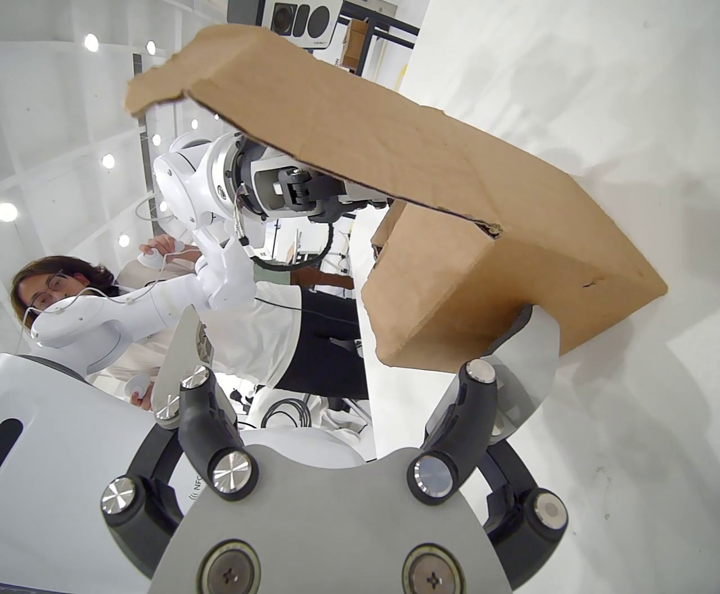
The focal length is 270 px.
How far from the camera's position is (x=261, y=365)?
2.692 ft

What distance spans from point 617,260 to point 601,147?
6.8 cm

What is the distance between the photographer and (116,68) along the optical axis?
3.14 meters

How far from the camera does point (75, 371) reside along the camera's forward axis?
0.42 metres

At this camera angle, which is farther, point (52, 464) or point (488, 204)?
point (52, 464)

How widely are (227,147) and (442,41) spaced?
0.30 m

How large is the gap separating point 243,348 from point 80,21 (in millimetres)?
4332

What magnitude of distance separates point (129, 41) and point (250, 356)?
15.664 feet

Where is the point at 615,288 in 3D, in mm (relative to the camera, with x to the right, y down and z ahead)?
(95, -1, 87)

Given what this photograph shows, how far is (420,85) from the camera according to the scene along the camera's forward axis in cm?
36.3

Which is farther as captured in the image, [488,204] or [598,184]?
[598,184]

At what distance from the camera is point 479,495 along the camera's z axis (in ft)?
0.49

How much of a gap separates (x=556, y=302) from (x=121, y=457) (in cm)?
46.7

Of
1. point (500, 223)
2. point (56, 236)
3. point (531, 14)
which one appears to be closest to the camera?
point (500, 223)

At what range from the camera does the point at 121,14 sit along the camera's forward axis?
2.91m

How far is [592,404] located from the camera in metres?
0.10

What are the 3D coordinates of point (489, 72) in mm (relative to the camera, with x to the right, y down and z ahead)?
(121, -182, 211)

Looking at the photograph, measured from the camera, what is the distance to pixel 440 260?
0.10 metres

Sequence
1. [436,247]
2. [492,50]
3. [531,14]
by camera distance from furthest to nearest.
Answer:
[492,50]
[531,14]
[436,247]

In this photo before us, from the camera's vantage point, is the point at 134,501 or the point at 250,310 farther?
the point at 250,310

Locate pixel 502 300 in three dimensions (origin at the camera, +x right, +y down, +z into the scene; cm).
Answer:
(5.6, 0.3, 9.4)

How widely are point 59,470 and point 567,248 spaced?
1.604 feet

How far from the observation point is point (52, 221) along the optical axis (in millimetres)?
2986
